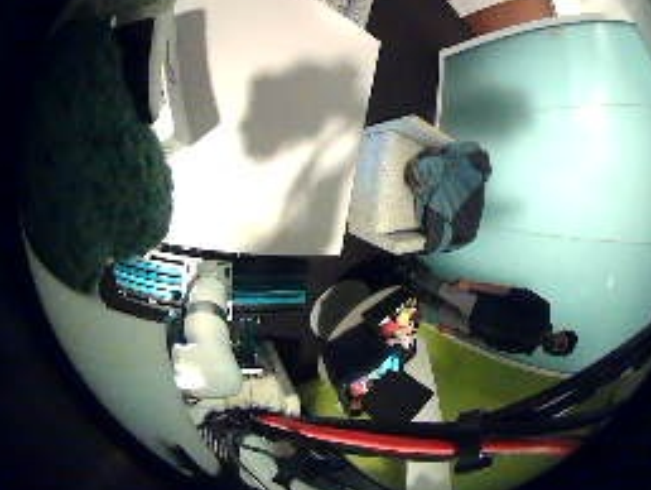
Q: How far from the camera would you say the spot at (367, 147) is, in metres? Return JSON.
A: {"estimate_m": 1.152}
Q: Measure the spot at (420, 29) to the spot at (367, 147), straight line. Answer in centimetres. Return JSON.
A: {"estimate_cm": 215.4}
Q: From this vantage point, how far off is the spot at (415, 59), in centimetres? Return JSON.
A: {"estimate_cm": 127.0}
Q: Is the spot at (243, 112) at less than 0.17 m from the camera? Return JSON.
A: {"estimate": false}
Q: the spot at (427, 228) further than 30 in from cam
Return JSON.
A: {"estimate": true}
